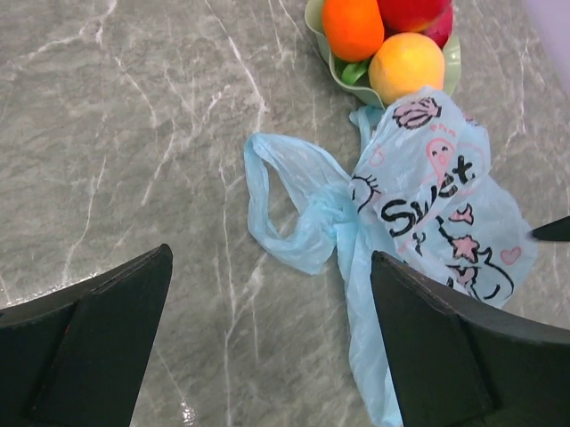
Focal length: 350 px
Which side should I shove the top red apple @ <403, 15> from, left or right, so it slides out of the frame across the closer side edge?
Left.
From which side should air be blown at the bag @ <420, 200> to move it toward the photo's middle, left or right?
Right.
Were the photo reflected across its vertical midline, where would the top red apple @ <403, 15> end up, left or right?
Left.
